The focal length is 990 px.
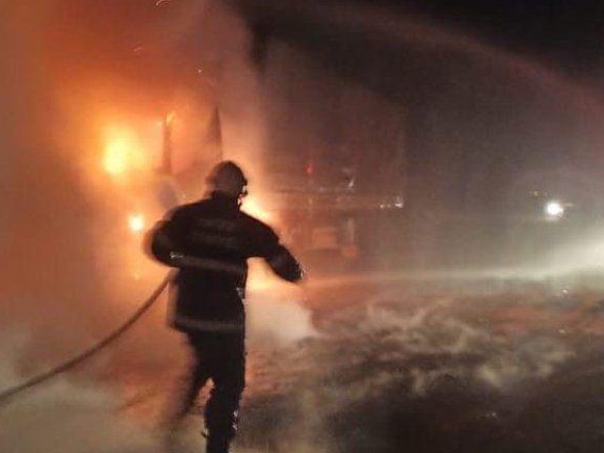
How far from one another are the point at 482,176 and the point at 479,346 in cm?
1605

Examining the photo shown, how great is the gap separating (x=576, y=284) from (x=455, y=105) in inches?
440

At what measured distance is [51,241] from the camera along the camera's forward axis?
7.80 metres

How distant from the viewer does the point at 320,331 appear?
30.2 ft

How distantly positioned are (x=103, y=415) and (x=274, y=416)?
1.08 meters

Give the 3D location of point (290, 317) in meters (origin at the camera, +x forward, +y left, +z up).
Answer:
(9.88, 0.11, -0.90)

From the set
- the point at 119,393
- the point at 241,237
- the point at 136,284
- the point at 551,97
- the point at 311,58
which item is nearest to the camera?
the point at 241,237

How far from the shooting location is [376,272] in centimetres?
1389

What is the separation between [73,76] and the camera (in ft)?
25.3

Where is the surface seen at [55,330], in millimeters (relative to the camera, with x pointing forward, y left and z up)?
(7623, 1885, -799)

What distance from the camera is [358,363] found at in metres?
7.87

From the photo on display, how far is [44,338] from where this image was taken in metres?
7.44

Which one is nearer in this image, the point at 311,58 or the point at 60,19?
the point at 60,19

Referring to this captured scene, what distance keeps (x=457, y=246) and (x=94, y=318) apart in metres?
9.81

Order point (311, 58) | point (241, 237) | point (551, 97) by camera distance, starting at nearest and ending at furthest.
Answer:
point (241, 237)
point (311, 58)
point (551, 97)

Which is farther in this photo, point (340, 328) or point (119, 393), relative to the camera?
point (340, 328)

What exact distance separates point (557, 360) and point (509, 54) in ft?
53.7

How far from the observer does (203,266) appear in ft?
16.8

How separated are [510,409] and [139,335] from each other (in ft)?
11.6

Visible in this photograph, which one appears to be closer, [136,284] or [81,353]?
[81,353]

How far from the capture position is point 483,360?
7.98m

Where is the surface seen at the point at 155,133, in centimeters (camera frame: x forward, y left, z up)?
(944, 139, 88)

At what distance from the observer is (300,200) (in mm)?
12965
